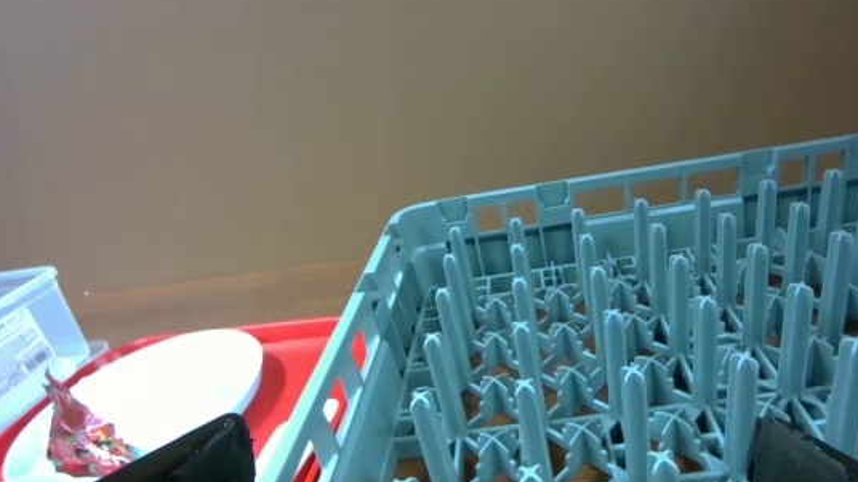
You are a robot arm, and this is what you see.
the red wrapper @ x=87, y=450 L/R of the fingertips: left
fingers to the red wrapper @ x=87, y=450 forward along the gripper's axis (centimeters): 18.7
